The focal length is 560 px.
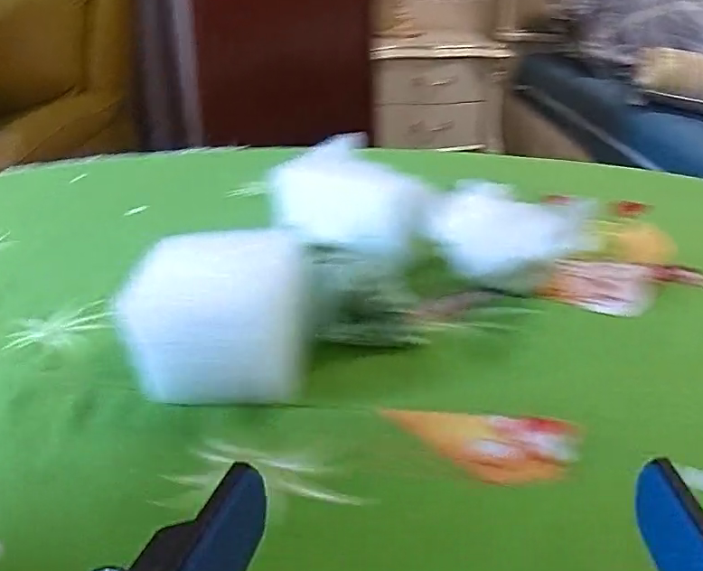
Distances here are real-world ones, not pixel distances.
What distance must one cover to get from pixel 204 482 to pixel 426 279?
15.9 cm

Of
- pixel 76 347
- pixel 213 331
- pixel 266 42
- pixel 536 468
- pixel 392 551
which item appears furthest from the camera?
pixel 266 42

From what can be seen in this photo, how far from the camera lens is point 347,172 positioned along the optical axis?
0.979ft

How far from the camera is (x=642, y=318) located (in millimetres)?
253

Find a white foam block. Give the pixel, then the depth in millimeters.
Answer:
(215, 331), 211 millimeters

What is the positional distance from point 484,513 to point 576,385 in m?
0.077

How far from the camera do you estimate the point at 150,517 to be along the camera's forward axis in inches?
7.23

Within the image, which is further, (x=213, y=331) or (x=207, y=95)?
(x=207, y=95)

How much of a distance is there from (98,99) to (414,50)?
92.2 cm

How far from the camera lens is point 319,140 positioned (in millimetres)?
830

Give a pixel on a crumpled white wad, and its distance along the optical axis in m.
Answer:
(500, 227), 0.260 m

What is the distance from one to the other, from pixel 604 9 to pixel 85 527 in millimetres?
1698

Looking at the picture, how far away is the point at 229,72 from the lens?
76.5 centimetres

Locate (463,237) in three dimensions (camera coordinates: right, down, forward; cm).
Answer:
(5.5, -2.4, 26.9)

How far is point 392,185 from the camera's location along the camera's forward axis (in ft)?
0.916

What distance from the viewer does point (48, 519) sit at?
0.601 feet

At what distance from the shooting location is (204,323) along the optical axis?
0.693 feet

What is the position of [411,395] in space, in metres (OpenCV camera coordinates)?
(0.024, 0.045, 0.224)

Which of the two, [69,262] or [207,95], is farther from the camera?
[207,95]
